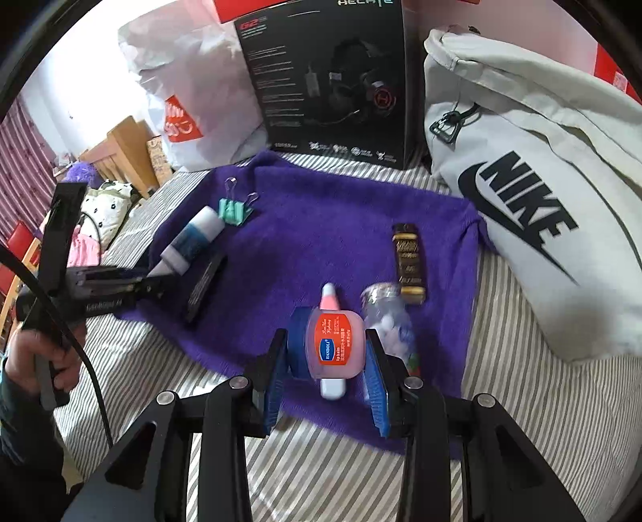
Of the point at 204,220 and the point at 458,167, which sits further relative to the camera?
the point at 204,220

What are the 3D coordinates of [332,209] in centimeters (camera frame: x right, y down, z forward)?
(0.7, -6.8, 25.7)

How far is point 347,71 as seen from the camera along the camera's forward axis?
0.665ft

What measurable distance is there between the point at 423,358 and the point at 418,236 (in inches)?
4.33

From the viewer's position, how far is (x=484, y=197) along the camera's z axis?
0.177m

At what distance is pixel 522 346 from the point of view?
0.504 ft

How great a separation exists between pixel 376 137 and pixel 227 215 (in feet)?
0.669

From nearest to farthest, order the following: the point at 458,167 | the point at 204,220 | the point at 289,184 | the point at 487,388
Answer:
the point at 487,388 → the point at 458,167 → the point at 204,220 → the point at 289,184

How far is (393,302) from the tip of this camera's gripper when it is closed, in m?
0.057

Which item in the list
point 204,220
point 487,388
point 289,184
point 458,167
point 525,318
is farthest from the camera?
point 289,184

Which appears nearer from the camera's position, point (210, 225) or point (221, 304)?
point (221, 304)

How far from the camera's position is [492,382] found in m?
0.146

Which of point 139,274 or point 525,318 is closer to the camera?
point 525,318

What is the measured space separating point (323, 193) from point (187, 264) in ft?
0.542

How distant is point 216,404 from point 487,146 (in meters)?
0.249

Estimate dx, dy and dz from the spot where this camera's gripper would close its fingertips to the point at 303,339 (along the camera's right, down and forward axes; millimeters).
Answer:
(-11, -7, -22)

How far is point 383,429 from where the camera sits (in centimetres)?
6.6

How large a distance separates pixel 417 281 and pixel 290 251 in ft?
0.397

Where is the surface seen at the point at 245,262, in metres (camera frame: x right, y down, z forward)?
(-0.081, -0.011, 0.238)

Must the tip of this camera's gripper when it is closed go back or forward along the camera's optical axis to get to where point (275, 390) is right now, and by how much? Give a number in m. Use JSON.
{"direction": "back", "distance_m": 0.048}

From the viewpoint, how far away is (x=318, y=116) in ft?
0.895

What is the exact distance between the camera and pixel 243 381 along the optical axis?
7.7 centimetres

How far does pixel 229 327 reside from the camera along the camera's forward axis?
20.2 centimetres

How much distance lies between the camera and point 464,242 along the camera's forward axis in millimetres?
181

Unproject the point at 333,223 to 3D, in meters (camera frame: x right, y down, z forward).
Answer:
(0.007, -0.051, 0.248)

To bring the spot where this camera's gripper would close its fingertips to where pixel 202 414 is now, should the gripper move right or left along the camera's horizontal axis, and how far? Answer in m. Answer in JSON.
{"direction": "left", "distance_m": 0.042}
